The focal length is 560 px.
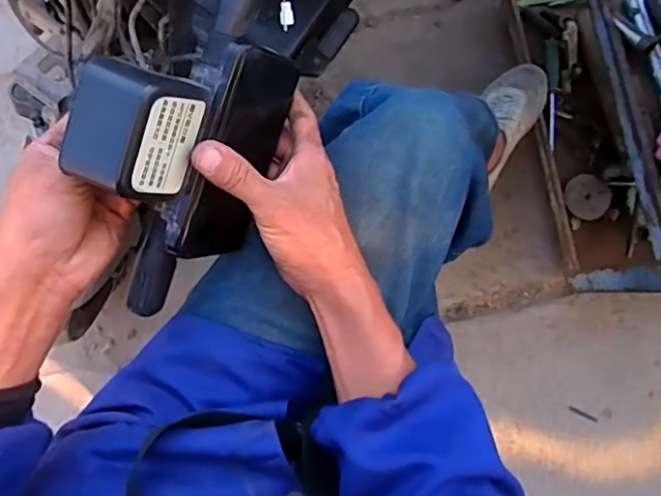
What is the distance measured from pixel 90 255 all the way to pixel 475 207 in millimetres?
307

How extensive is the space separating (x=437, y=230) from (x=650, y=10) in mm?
457

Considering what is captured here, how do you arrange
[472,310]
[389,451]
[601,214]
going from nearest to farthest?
[389,451] < [601,214] < [472,310]

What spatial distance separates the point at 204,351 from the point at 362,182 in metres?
0.177

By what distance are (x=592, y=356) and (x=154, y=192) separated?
88.9 cm

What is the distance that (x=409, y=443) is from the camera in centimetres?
34.0

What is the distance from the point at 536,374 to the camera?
3.250 feet

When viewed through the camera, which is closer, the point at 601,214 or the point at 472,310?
the point at 601,214

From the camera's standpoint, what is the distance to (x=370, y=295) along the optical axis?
376 millimetres

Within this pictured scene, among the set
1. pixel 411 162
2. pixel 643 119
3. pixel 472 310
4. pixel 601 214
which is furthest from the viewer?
pixel 472 310

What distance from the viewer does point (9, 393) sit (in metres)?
0.367

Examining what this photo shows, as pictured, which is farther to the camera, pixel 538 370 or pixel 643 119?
pixel 538 370

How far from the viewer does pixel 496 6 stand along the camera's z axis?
104.8 centimetres

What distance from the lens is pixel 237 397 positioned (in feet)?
1.407

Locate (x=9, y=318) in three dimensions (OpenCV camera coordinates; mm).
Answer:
(-201, 43, 354)

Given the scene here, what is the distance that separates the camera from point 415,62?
108.2 cm

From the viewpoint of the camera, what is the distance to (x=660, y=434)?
0.967 metres

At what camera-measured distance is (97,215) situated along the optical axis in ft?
1.294

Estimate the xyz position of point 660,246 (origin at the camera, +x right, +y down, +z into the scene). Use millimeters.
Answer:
(379, -3, 639)

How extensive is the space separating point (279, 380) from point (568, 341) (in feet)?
2.381

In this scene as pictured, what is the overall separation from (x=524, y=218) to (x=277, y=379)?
720 millimetres

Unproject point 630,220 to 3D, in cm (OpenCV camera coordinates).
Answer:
(48.1, -4.5, 88.8)

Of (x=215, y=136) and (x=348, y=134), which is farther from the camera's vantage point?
(x=348, y=134)
